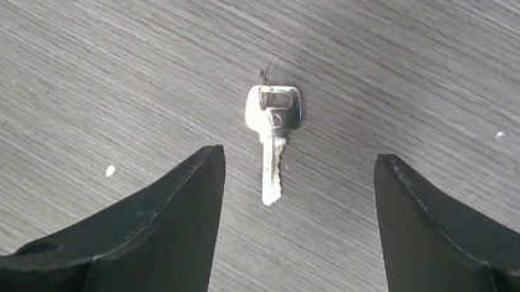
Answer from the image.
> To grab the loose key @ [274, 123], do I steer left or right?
It's left for the loose key @ [274, 123].
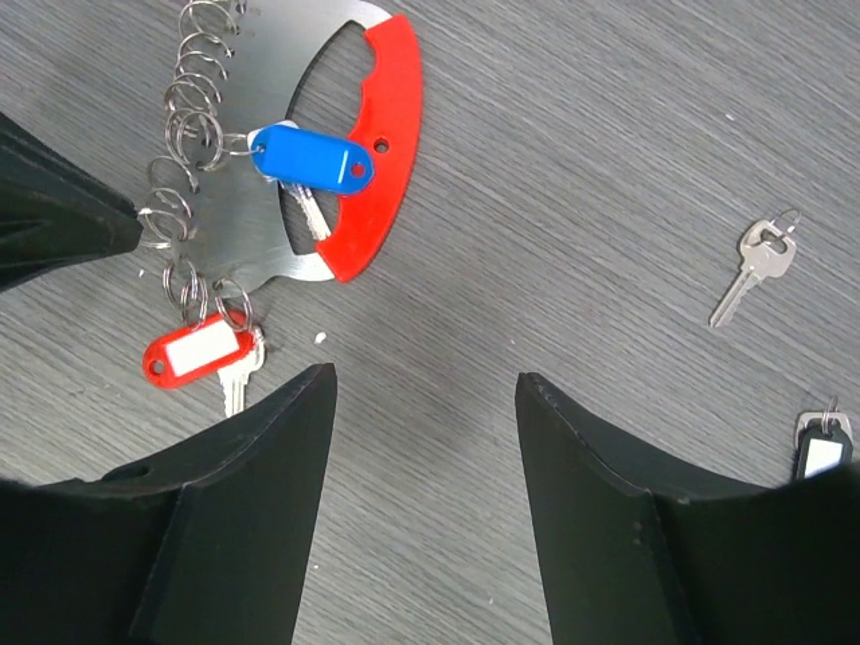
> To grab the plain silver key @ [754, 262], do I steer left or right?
It's right for the plain silver key @ [754, 262].
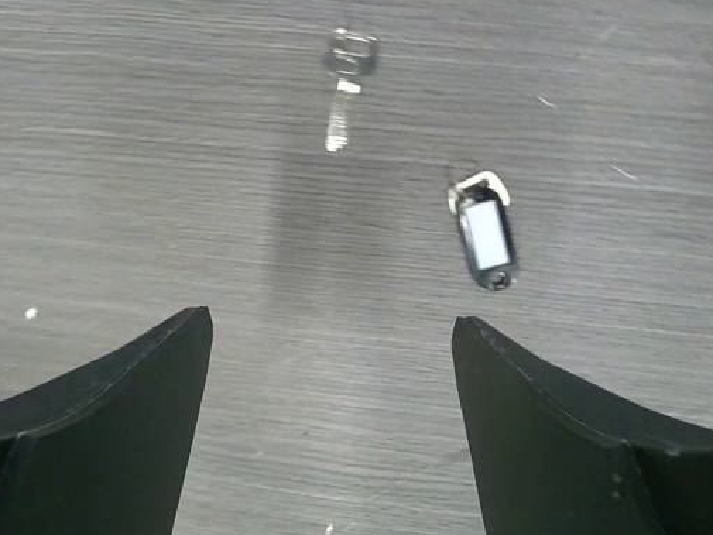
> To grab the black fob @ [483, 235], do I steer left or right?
It's right for the black fob @ [483, 235].
